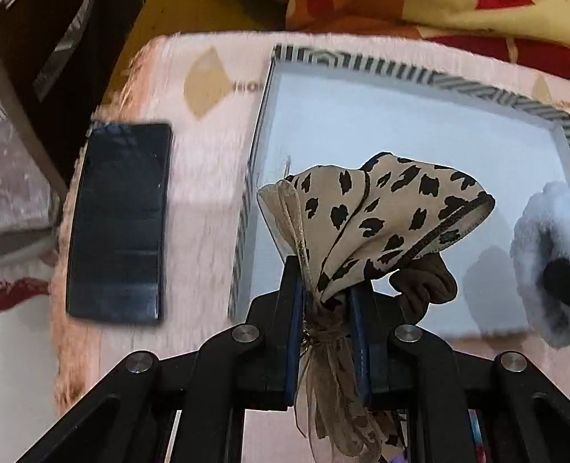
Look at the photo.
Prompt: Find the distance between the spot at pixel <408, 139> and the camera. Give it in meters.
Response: 0.279 m

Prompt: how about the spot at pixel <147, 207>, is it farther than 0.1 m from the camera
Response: Yes

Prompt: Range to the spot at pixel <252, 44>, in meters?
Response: 0.284 m

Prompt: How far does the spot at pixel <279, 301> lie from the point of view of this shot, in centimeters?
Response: 9.5 cm

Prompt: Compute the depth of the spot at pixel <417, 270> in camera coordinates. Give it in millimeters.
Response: 129 mm

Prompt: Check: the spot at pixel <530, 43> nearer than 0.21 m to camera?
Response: No

